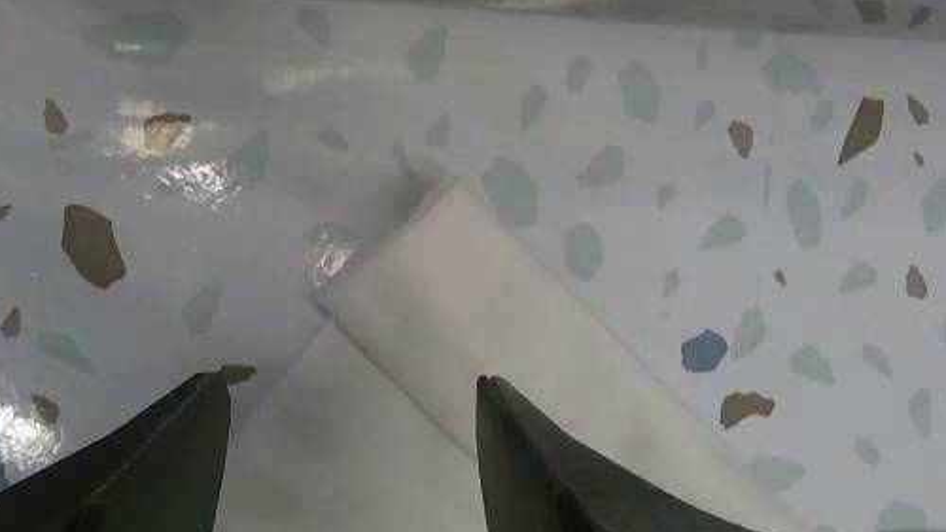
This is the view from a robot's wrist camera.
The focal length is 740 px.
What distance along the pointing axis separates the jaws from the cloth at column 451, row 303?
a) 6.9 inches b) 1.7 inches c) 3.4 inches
b
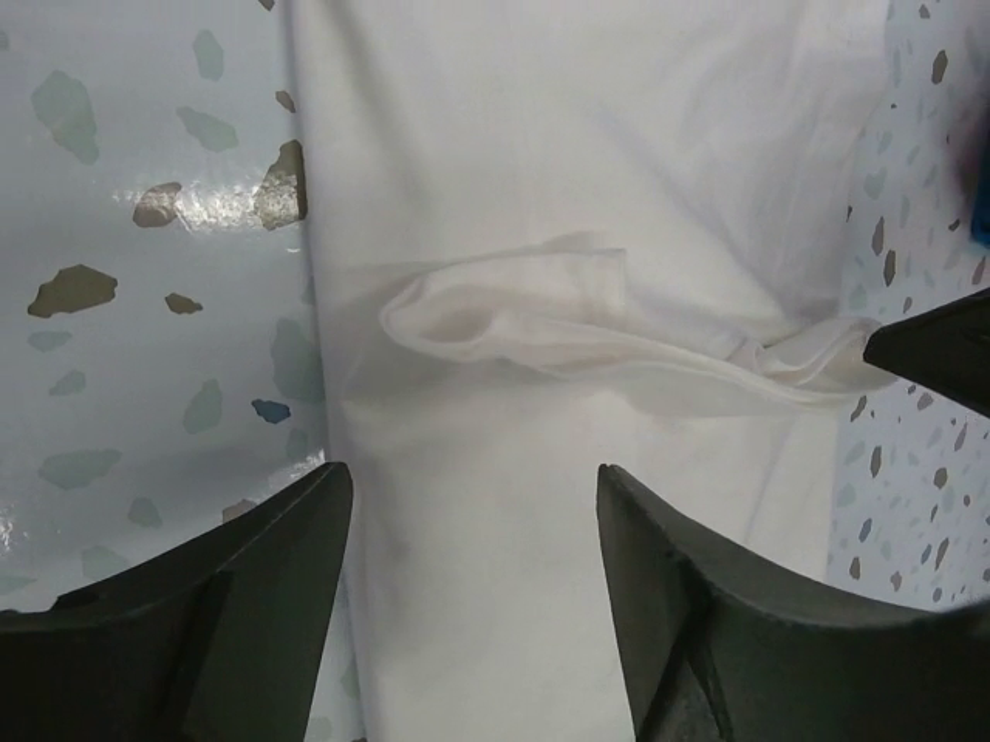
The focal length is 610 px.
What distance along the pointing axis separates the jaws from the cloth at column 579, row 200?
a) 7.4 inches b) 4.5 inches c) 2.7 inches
b
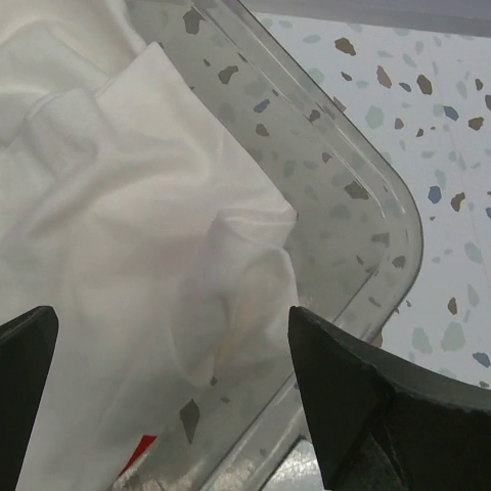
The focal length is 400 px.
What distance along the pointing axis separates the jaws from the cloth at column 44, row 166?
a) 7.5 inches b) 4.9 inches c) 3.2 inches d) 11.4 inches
c
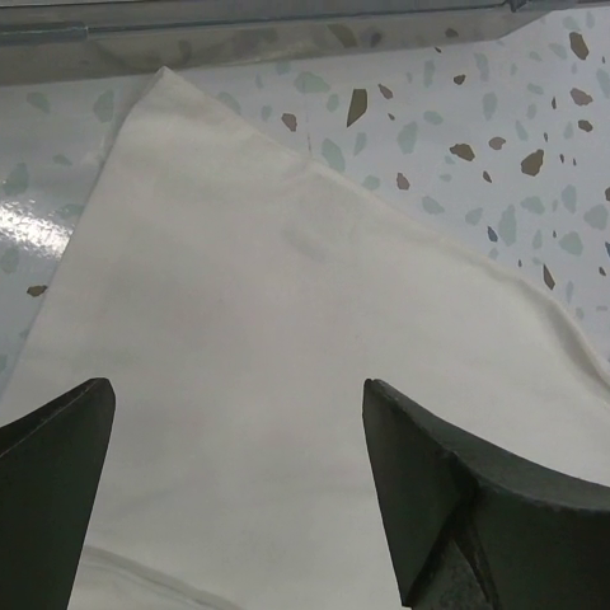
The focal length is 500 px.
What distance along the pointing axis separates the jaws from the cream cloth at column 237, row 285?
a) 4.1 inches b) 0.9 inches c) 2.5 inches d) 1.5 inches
a
